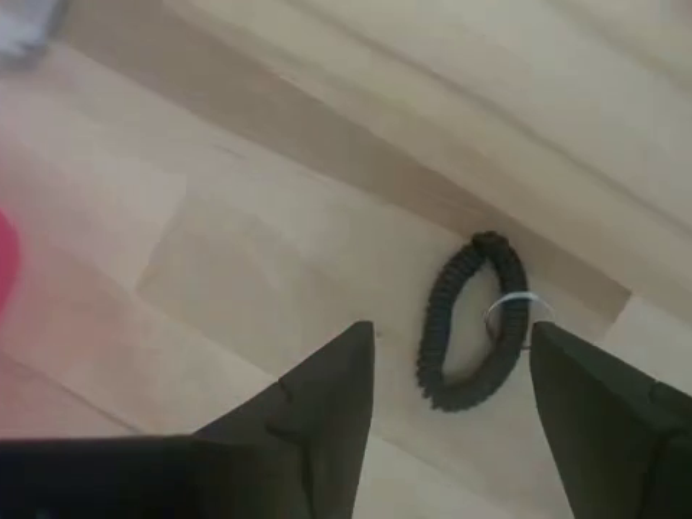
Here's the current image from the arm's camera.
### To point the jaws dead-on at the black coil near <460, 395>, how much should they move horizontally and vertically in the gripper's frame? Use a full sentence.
Aiming the tool tip at the black coil near <460, 395> without moving forward requires 0 inches to the right and 2 inches down.

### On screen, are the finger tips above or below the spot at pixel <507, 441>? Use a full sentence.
In the 2D image, the finger tips are above the spot at pixel <507, 441>.

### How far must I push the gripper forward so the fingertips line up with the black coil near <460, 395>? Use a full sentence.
Projected onto the approach axis, the distance from the fingertips to the black coil near <460, 395> comes to 2 inches.

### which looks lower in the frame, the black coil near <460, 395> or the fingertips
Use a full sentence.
In the frame, the black coil near <460, 395> appears lower than the fingertips.

